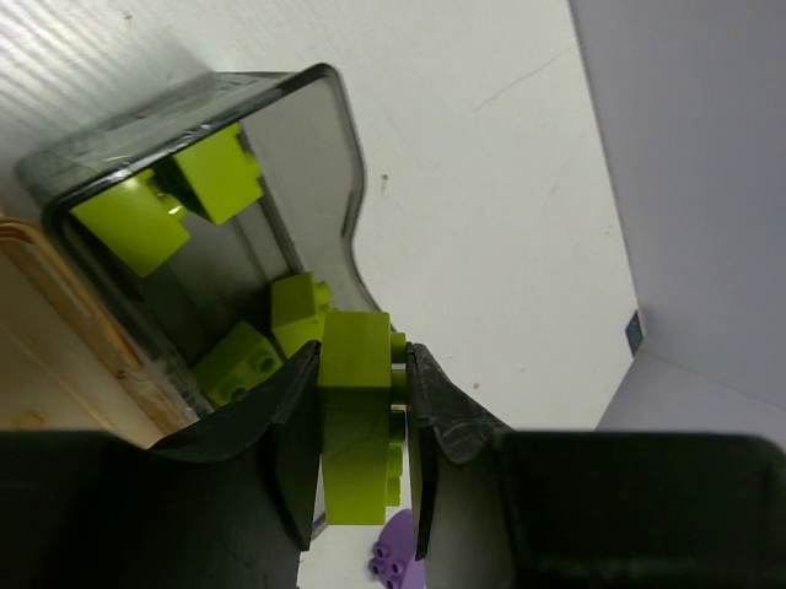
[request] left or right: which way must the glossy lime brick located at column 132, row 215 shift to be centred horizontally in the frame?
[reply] Right
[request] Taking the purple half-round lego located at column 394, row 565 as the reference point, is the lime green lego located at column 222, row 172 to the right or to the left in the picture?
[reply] Left
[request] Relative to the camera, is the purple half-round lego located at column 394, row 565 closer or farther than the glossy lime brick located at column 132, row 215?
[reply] Farther
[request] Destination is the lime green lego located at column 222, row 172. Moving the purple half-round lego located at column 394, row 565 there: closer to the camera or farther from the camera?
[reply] Closer
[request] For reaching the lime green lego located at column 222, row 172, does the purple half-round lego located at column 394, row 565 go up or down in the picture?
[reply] Up
